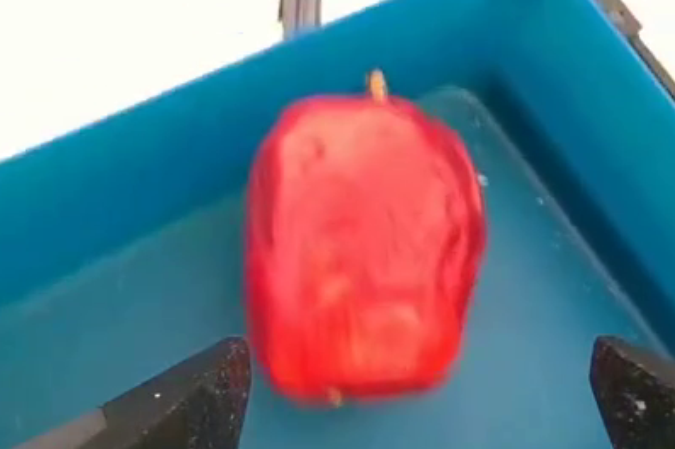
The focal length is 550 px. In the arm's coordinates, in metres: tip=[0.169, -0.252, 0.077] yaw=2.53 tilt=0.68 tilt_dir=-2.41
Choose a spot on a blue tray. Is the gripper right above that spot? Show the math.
Blue tray: pixel (33, 284)
Going straight down, the gripper lands at: (393, 370)
Offset right in the picture ≈ -0.111 m
Offset up in the picture ≈ 0.032 m
Picture right, in the arm's axes = (cos(yaw), sin(yaw)) = (cos(2.53), sin(2.53)) = (-0.819, 0.574)
Picture up, in the arm's axes = (-sin(yaw), cos(yaw)) = (-0.574, -0.819)
Move = offset right × picture right + offset up × picture up = -0.111 × (-0.819, 0.574) + 0.032 × (-0.574, -0.819) = (0.073, -0.090) m
New position = tip + move = (0.169, -0.252) + (0.073, -0.090) = (0.242, -0.342) m
Distance to move = √(0.073² + (-0.090)²) = 0.116 m
Lined up (within 0.02 m)? 0.116 ≥ 0.02, so no
